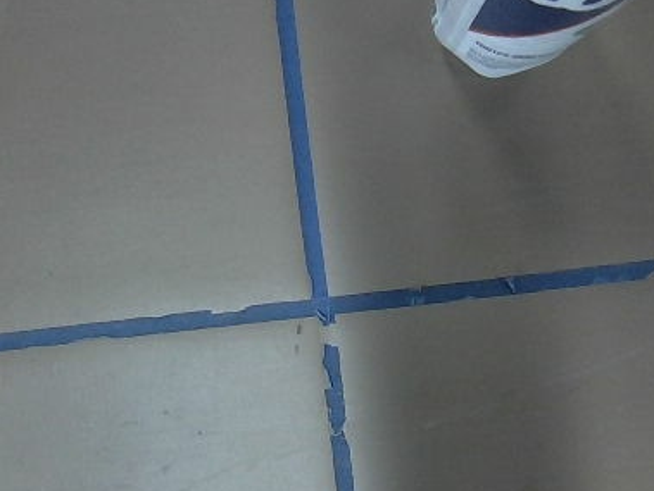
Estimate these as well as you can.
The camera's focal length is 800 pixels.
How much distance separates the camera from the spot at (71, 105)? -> About 447 mm
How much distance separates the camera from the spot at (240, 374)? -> About 451 mm
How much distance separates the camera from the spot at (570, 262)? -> About 438 mm
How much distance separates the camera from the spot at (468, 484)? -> About 448 mm
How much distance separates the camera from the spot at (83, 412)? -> About 458 mm
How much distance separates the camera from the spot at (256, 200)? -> About 445 mm
